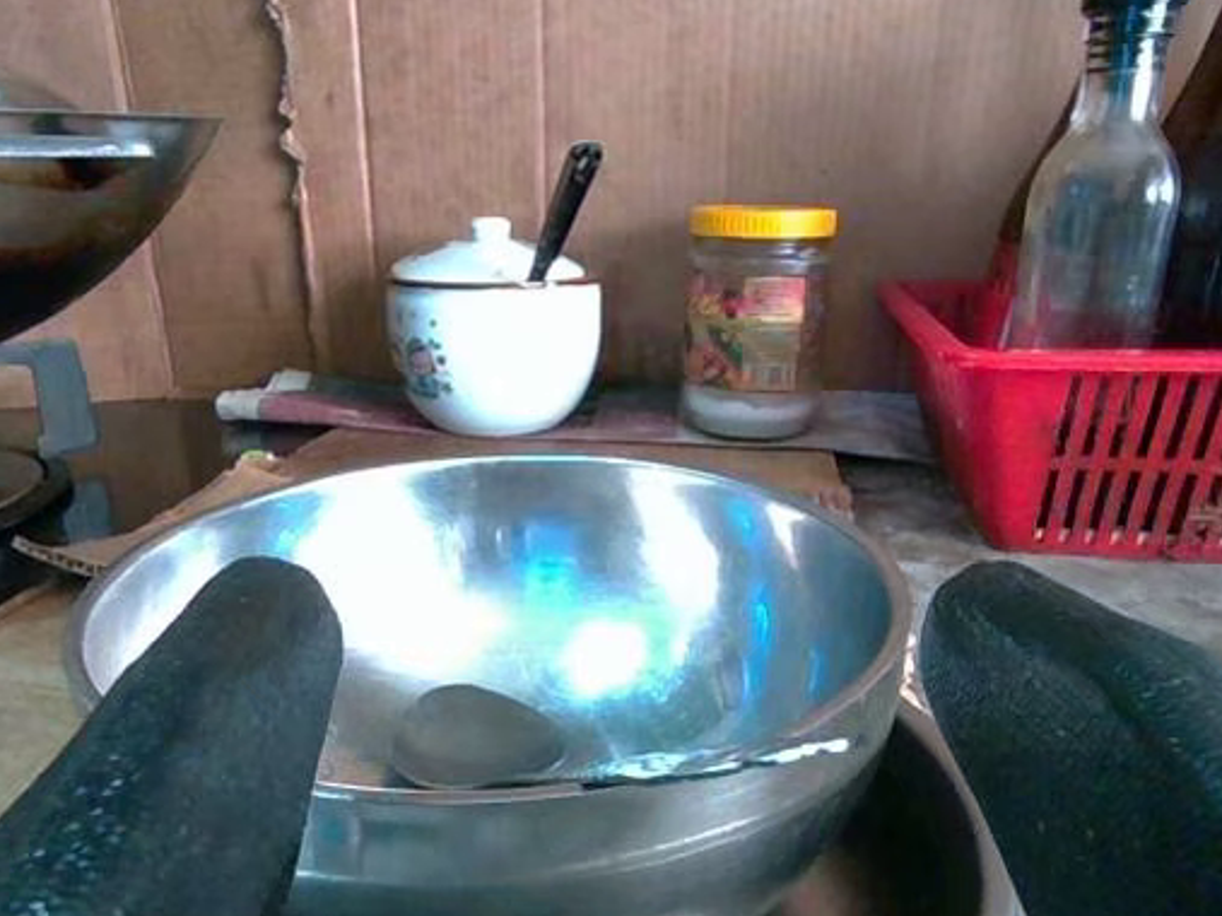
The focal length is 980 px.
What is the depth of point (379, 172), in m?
0.598
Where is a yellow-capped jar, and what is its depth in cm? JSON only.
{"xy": [755, 254], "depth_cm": 48.1}
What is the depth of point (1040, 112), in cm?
50.8
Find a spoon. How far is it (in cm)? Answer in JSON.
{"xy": [584, 157], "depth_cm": 41.6}
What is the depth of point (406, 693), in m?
0.222
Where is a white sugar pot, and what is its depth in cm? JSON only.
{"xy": [492, 350], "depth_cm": 49.6}
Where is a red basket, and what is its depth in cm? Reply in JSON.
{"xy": [1109, 454], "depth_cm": 35.5}
